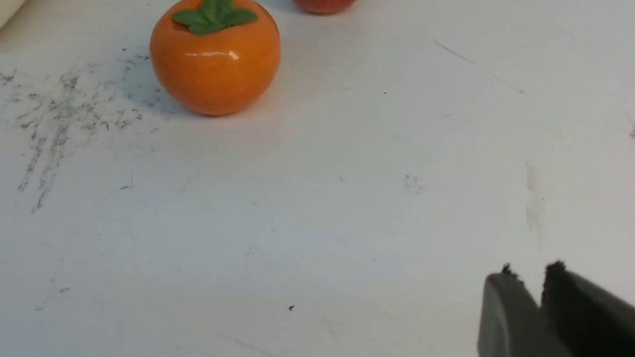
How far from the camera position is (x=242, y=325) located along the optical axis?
10.02 inches

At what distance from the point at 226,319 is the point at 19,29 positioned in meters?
0.349

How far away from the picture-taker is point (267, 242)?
291 millimetres

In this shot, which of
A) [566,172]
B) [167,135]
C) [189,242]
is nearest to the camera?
[189,242]

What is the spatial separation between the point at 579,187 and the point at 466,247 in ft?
0.273

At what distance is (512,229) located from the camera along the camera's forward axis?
294mm

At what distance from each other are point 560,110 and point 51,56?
37.4 centimetres

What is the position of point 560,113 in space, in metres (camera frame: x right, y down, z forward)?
(0.158, -0.042, 0.367)

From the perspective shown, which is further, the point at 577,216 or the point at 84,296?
the point at 577,216

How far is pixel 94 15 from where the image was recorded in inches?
18.89

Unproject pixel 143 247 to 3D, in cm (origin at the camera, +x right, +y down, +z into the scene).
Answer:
(-9.0, 3.6, 29.0)

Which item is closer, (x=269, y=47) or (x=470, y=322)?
(x=470, y=322)

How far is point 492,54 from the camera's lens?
1.387 ft

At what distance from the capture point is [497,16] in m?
0.466

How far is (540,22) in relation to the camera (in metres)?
0.455

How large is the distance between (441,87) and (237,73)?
0.145 meters

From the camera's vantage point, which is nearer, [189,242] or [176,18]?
[189,242]

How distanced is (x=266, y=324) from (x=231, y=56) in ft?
0.535

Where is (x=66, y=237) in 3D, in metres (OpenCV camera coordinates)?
(-0.133, 0.031, 0.296)

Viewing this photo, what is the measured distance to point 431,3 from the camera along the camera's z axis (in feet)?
1.593

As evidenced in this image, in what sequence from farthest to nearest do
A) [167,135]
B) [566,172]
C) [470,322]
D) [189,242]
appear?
[167,135], [566,172], [189,242], [470,322]

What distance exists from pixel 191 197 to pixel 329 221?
0.081m

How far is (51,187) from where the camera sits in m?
0.325
